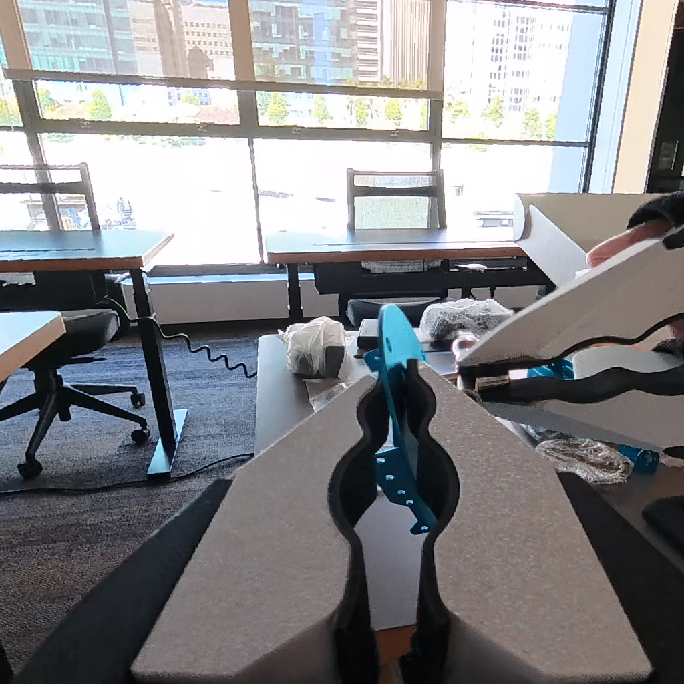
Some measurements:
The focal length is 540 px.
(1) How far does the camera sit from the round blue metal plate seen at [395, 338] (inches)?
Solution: Approximately 5 inches
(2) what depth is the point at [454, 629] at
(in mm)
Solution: Approximately 63 millimeters
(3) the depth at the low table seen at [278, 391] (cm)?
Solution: Approximately 75 centimeters
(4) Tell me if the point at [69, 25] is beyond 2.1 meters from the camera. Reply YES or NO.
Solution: YES
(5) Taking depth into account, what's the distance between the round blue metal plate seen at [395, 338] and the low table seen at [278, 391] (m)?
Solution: Approximately 0.62 meters
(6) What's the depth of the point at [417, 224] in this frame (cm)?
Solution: Approximately 257 centimeters
